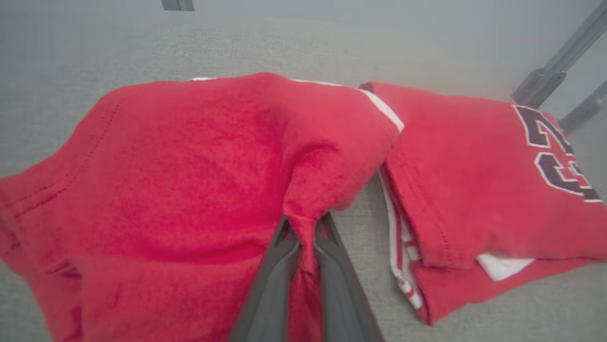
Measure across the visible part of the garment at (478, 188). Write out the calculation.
Real size ≈ 13.8 cm
Endpoints: (444, 96), (516, 286)
Apparent size = √((516 − 444)² + (286 − 96)²) = 203 px
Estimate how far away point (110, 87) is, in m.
0.194
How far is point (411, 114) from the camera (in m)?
0.162
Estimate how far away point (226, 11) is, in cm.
56.2
